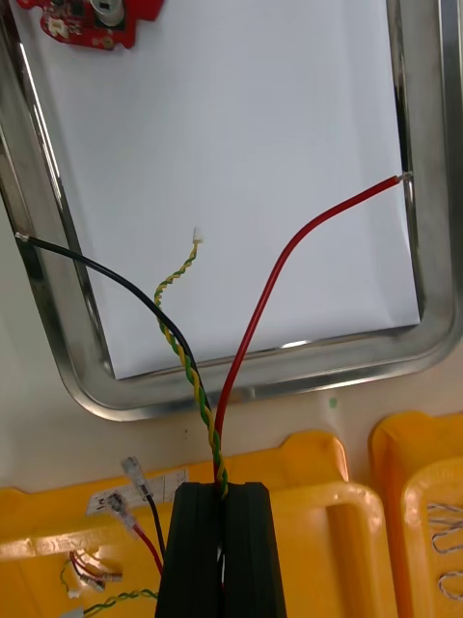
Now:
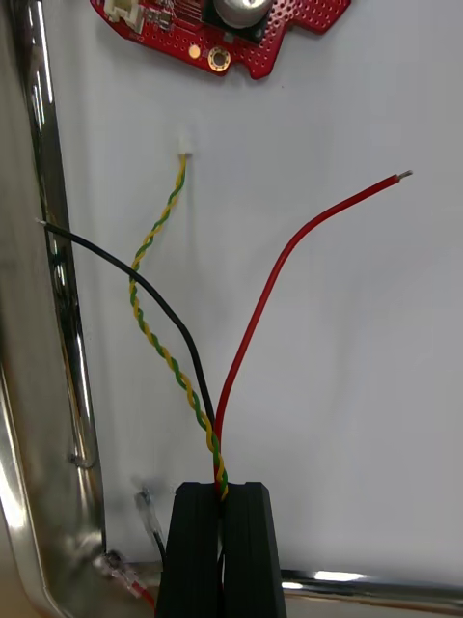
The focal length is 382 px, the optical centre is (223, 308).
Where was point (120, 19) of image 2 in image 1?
[57, 34]
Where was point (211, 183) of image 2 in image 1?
[121, 107]
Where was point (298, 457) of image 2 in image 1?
[213, 262]
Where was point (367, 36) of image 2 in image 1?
[175, 16]
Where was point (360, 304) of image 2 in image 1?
[216, 154]
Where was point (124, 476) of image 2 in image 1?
[114, 307]
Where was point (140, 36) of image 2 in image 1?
[68, 39]
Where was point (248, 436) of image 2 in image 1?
[180, 256]
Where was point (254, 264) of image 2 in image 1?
[154, 145]
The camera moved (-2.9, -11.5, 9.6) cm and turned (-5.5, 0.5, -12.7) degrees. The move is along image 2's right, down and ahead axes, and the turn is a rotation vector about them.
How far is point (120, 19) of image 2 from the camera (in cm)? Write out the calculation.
Same point in image 1: (57, 34)
Lens distortion: small
With the camera's turn undone = (57, 34) rotated by (5.5, -0.5, 12.7) degrees = (113, -61)
Parallax in y = -61 - 19 = -80 px
Pixels from centre = -61 - 308 = -369 px
Depth = (focal length * move down - pixels from centre * move ahead) / parallax = (382 * (-11.5) - (-369) * 9.6) / (-80) = (-4393 - (-3542.4)) / (-80) = -850.6 / (-80) = 10.6 cm
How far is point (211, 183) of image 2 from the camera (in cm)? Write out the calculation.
Same point in image 1: (121, 107)
Lens distortion: small
With the camera's turn undone = (121, 107) rotated by (5.5, -0.5, 12.7) degrees = (165, 38)
Parallax in y = 38 - 183 = -145 px
Pixels from centre = 38 - 308 = -270 px
Depth = (focal length * move down - pixels from centre * move ahead) / parallax = (382 * (-11.5) - (-270) * 9.6) / (-145) = (-4393 - (-2592)) / (-145) = -1801 / (-145) = 12.4 cm
